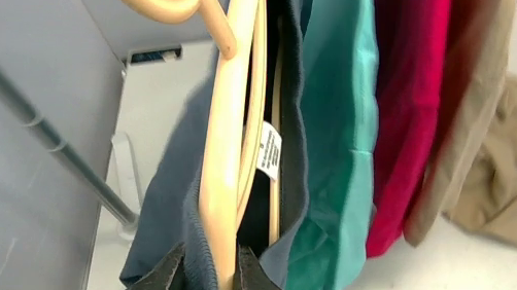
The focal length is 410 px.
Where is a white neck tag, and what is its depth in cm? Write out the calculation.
Pixel: (268, 151)
Endpoints: (266, 174), (273, 126)
Size in the image = √((273 - 266)² + (174 - 126)²) = 49 px
True size ≈ 2.1 cm
Depth = focal length × true size / size in the image = 410 × 2.1 / 49 = 17.6 cm
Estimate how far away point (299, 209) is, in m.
0.190
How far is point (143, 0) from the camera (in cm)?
9.4
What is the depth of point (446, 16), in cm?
29.2
